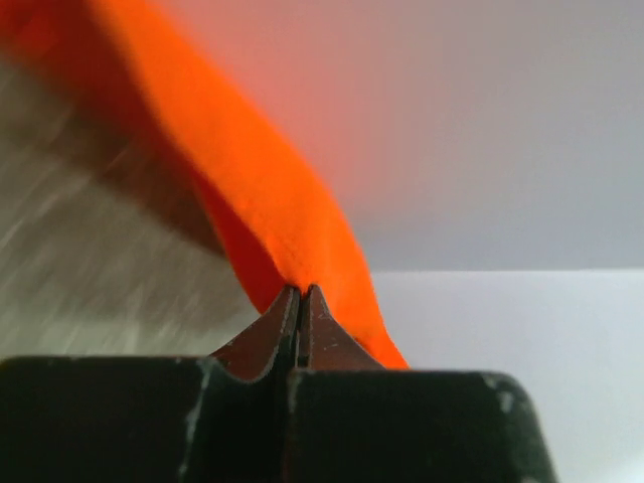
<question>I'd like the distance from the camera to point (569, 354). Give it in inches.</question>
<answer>~33.4 inches.</answer>
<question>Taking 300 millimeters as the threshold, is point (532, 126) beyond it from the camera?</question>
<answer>Yes.</answer>
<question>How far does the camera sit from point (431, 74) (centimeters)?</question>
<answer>~34.7 centimeters.</answer>
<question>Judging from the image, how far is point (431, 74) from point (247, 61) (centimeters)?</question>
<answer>~16.3 centimeters.</answer>
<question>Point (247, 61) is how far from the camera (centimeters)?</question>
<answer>~34.6 centimeters.</answer>
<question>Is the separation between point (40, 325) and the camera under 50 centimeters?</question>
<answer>Yes.</answer>
